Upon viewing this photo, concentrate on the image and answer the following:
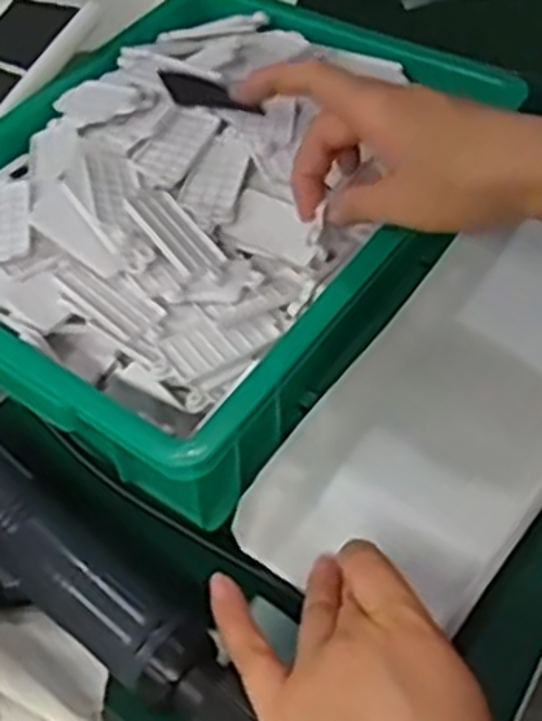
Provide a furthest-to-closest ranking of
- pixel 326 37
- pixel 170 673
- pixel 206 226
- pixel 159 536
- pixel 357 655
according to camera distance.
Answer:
pixel 326 37 > pixel 206 226 > pixel 159 536 > pixel 170 673 > pixel 357 655

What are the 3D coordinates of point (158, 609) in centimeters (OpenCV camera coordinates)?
(-5.0, 11.0, 42.6)

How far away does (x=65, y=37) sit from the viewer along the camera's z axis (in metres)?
0.595

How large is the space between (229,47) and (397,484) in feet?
0.946

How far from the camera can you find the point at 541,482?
0.473m

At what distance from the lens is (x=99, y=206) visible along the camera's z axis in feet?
1.649

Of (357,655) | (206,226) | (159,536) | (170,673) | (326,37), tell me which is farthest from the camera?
(326,37)

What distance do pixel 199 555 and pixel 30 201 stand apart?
21.4cm

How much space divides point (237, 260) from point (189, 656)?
0.693 feet

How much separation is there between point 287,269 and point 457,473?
5.44 inches

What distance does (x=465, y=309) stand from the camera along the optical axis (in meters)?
0.539

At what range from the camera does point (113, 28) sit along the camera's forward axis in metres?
0.739

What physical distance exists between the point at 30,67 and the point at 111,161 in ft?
0.401

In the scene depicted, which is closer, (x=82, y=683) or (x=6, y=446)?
(x=82, y=683)

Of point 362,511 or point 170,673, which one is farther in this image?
point 362,511

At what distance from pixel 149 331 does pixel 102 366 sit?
0.031 m

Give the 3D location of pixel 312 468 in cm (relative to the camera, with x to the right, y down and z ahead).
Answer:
(2.1, 5.5, 49.4)

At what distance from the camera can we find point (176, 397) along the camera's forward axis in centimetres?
48.0

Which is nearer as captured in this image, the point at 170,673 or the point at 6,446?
the point at 170,673

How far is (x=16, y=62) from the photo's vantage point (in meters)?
0.603

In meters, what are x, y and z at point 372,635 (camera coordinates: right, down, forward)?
(0.038, 0.104, 0.371)

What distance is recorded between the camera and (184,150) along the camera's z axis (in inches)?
21.40

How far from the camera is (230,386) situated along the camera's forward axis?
1.565 ft
